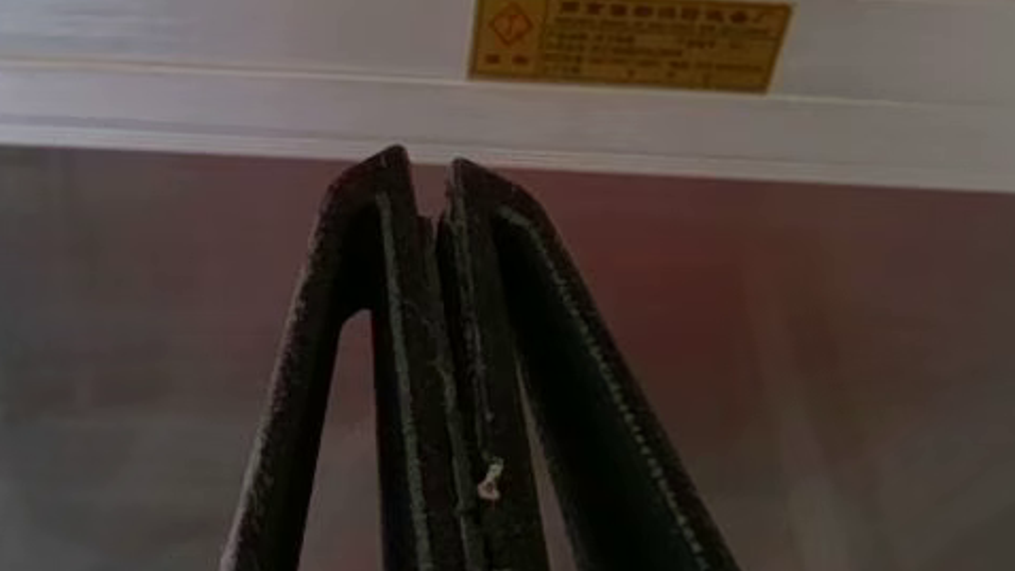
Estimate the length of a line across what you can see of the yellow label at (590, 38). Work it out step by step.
Physical size ≈ 9.2 cm
Endpoints: (469, 31), (781, 49)
Size in pixels = sqrt((781 - 469)^2 + (49 - 31)^2) = 313 px
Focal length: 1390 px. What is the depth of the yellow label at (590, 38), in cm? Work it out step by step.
Depth = focal length * physical size / size in pixels = 1390 * 9.2 / 313 = 40.9 cm
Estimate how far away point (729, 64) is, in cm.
41.5
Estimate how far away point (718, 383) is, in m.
0.527
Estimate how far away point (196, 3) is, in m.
0.414
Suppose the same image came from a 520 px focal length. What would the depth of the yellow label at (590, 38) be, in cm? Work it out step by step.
Depth = focal length * physical size / size in pixels = 520 * 9.2 / 313 = 15.3 cm
